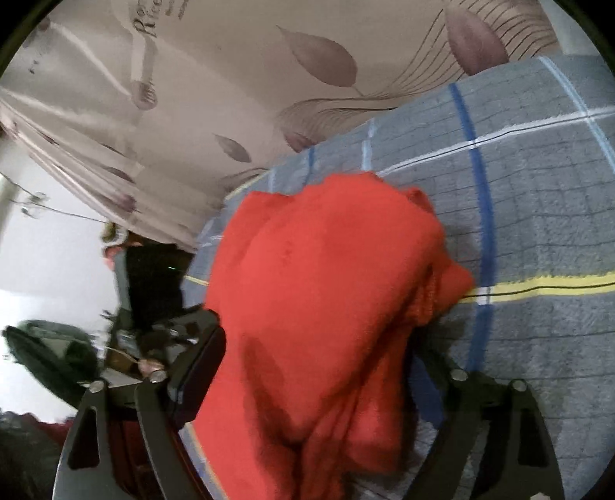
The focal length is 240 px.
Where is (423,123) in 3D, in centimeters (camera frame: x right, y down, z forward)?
(10.1, -11.2, 17.1)

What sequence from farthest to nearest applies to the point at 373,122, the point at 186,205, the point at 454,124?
the point at 186,205 > the point at 373,122 > the point at 454,124

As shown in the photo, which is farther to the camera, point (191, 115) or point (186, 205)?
point (186, 205)

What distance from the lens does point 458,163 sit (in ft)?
0.438

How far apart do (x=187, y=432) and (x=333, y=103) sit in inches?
18.48

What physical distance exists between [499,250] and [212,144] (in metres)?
0.477

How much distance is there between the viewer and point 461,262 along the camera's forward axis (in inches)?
4.27

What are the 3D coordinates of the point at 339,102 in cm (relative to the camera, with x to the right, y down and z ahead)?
(3.7, -17.5, 24.3)

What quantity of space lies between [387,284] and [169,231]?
3.261 feet

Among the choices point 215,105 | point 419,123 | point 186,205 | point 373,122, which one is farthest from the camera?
point 186,205

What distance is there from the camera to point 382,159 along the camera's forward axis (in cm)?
19.9

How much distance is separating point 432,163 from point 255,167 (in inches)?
15.07

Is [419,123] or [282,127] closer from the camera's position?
[419,123]

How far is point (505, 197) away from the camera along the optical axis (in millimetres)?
98

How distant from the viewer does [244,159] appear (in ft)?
1.455

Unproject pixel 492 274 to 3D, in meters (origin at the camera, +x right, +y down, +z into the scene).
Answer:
(0.090, 0.011, 0.091)

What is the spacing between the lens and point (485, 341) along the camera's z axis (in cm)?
7.9

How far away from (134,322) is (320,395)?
0.675 ft

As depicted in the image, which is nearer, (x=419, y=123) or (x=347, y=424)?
(x=347, y=424)

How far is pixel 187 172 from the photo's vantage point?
0.517 m

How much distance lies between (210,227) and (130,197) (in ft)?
1.365

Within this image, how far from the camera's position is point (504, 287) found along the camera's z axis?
83 millimetres

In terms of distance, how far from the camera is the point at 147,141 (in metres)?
0.406
